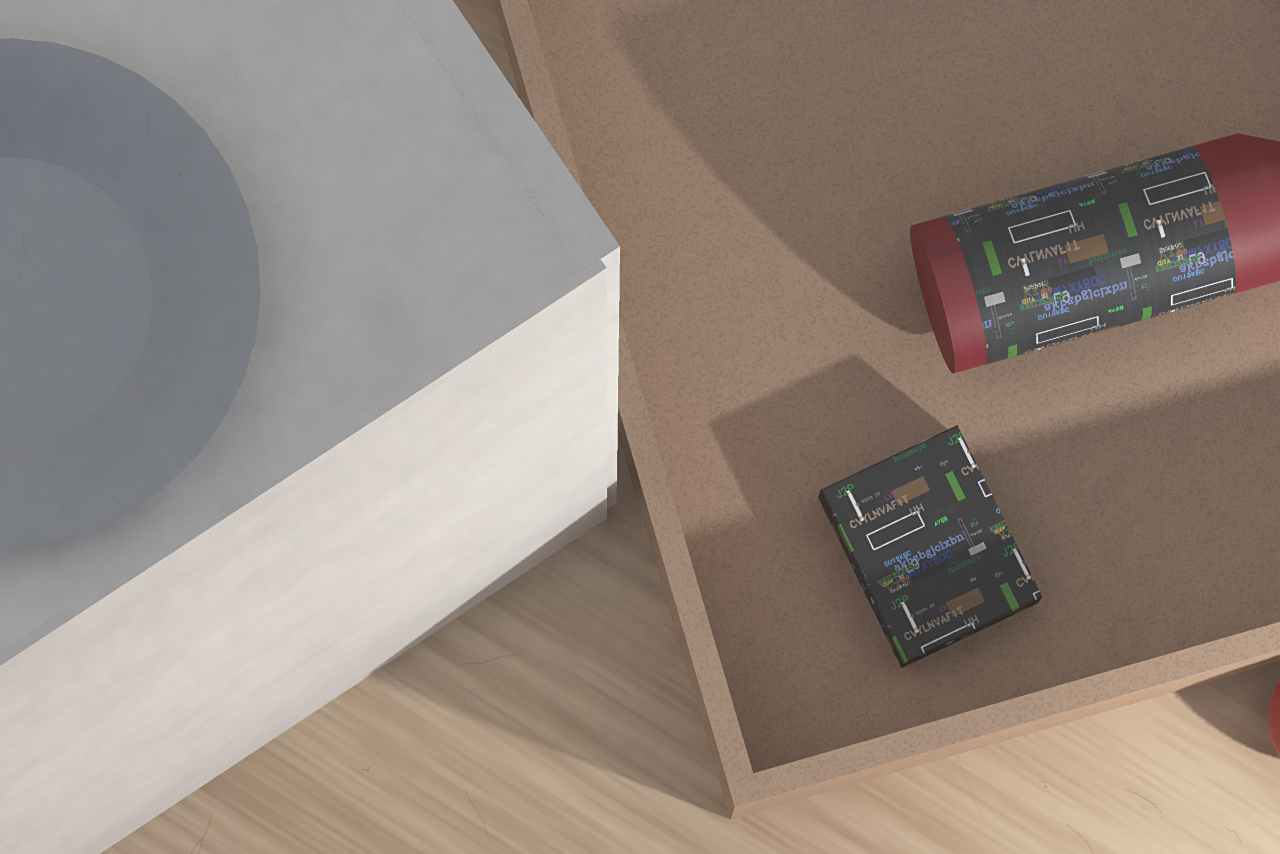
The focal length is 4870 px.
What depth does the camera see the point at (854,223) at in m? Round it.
~2.2 m
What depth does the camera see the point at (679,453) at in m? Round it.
~2.2 m
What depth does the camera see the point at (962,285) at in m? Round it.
~2.2 m
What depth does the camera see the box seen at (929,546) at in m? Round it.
~2.2 m
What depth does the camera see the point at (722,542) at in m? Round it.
~2.2 m
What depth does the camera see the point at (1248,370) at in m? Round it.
~2.2 m
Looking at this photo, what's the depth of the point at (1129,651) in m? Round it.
~2.2 m
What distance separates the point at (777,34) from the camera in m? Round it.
~2.2 m
